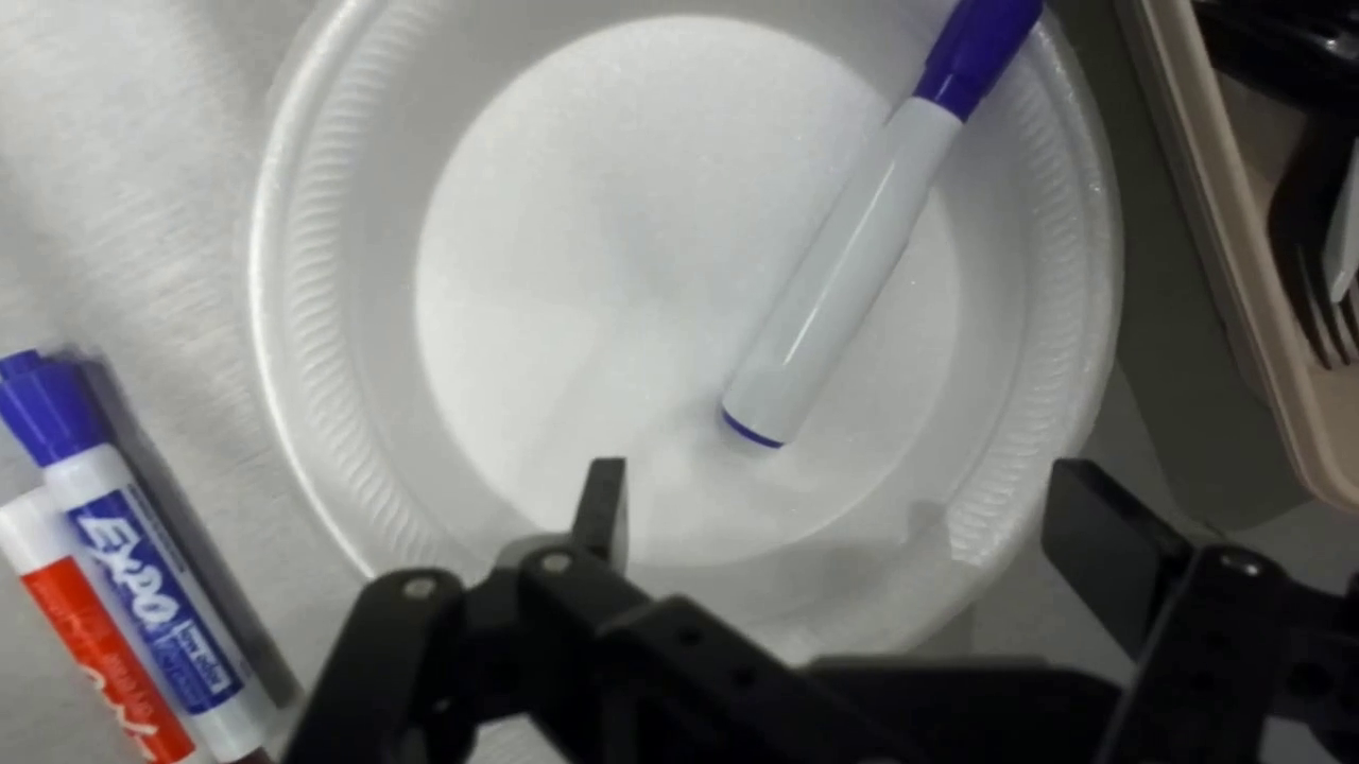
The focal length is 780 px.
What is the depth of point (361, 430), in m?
0.199
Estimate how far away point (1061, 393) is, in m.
0.219
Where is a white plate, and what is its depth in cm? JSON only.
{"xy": [554, 171], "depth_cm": 20.8}
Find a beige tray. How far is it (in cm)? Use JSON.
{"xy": [1228, 131], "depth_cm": 17.7}
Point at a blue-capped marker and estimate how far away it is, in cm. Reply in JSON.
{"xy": [852, 258], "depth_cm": 21.4}
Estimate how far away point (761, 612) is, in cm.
22.4
